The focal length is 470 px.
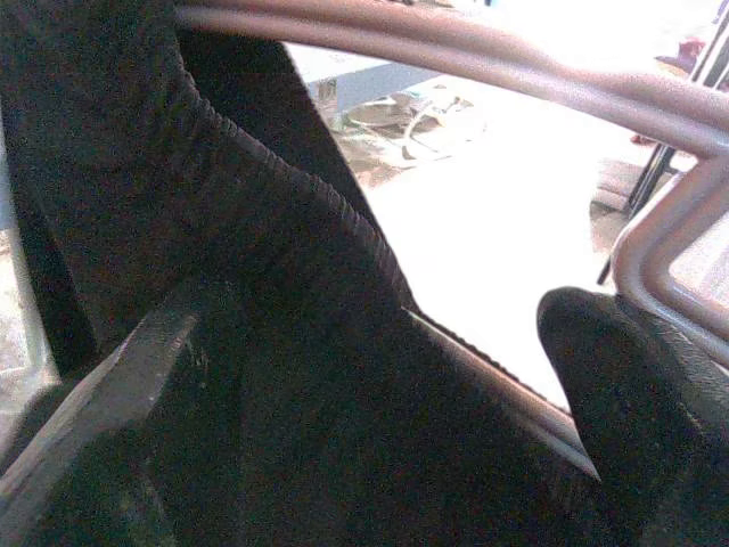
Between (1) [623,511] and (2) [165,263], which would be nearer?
(1) [623,511]

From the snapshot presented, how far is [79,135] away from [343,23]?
5.1cm

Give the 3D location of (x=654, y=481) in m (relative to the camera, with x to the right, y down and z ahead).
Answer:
(0.039, 0.028, 0.063)

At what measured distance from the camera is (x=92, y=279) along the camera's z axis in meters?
0.096

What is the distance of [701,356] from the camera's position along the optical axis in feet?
0.212

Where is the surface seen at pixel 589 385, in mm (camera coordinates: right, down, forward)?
(39, 20, 82)

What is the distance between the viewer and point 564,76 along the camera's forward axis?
6.9cm

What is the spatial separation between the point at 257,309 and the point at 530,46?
0.218 feet

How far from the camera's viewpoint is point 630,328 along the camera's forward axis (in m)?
0.073

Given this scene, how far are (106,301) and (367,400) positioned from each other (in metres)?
0.060

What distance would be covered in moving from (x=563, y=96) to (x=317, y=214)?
0.047m

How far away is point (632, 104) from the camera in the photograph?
2.64 inches

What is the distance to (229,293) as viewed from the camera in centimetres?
8.2

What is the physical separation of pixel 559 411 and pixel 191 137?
8.9cm

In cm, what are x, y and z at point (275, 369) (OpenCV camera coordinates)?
(-1.9, 2.0, 9.5)

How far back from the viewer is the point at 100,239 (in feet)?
0.303

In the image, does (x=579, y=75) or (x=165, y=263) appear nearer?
(x=579, y=75)

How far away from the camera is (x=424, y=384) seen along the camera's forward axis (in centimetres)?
9.6

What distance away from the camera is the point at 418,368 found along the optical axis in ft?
0.314
